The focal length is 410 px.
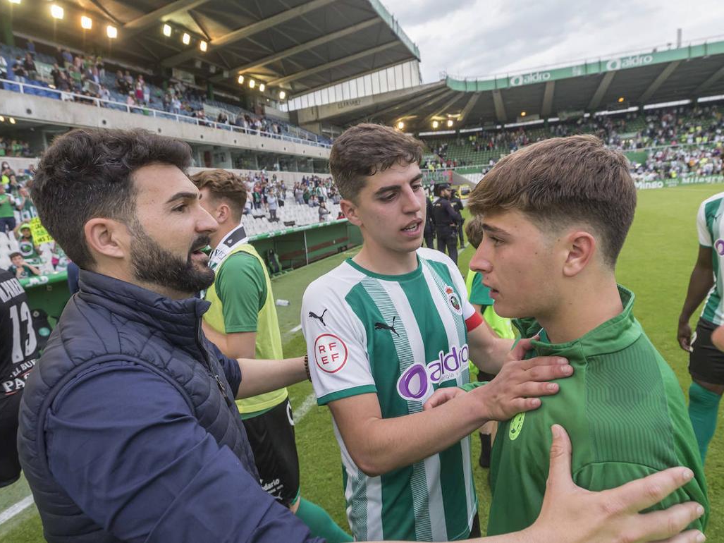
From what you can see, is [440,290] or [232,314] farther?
[232,314]

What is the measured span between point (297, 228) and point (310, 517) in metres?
11.6

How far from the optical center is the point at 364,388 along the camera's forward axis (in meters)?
1.57

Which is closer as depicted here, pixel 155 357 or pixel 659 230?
pixel 155 357

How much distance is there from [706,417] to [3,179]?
16354 mm

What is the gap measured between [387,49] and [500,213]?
125 feet

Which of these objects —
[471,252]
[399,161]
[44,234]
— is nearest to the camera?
[399,161]

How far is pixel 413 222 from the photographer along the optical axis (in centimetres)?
192

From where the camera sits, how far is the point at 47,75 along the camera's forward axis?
20.1m

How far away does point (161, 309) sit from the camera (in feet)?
4.56

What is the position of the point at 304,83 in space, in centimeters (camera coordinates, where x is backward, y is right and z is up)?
(-4122, -560, 1859)

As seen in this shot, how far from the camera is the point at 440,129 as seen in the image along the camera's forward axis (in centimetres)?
5899

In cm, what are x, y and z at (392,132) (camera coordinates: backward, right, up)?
(-201, 15, 68)

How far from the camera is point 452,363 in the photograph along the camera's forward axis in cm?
193

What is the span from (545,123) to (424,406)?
60984 mm

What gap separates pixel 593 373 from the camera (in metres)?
1.14

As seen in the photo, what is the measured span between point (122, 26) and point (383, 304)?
29.0 m

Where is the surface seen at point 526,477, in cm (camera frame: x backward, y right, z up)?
(-120, 48, -60)

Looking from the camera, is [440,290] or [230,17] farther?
[230,17]

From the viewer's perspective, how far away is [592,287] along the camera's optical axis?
1.27 m

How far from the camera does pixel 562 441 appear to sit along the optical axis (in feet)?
3.50

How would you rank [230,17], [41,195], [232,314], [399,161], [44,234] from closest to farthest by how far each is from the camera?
[41,195]
[399,161]
[232,314]
[44,234]
[230,17]

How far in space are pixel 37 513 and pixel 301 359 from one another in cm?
286
